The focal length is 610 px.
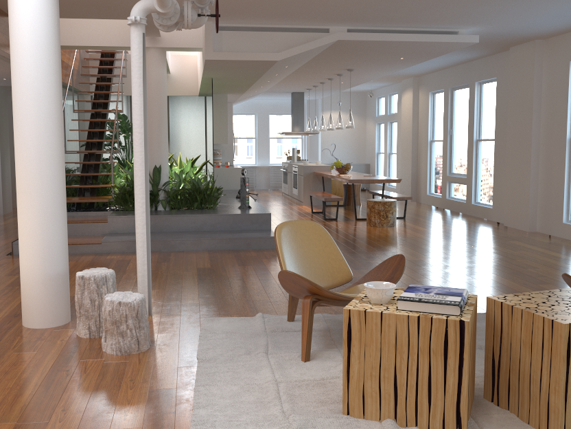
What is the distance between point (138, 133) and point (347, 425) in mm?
2559

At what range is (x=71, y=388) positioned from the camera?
3166mm

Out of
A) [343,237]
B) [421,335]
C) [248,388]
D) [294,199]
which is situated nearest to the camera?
[421,335]

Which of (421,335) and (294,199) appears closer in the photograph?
(421,335)

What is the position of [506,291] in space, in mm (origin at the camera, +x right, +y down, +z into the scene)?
(1892, 661, 5277)

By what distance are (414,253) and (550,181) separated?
2.72 meters

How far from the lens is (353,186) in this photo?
10146 mm

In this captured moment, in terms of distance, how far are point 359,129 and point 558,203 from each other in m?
9.20

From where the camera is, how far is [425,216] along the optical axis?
10.8m

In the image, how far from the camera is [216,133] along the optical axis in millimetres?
12036

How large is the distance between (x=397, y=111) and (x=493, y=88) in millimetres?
4421

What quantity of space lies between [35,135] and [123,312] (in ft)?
4.56

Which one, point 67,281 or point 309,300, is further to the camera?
point 67,281

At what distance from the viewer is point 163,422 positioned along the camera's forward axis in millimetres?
2788

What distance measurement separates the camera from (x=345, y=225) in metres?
9.62

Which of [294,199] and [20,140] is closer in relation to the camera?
[20,140]

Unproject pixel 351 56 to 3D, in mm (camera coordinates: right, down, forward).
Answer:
(958, -2281, 8800)

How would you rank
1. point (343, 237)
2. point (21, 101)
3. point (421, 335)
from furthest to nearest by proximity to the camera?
point (343, 237), point (21, 101), point (421, 335)

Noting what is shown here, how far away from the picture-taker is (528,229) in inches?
349

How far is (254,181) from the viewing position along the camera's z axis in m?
17.3

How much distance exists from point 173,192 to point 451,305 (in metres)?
6.16

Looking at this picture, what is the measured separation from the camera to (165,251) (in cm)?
724

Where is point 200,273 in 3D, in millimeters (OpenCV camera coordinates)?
(-835, 584, 5988)
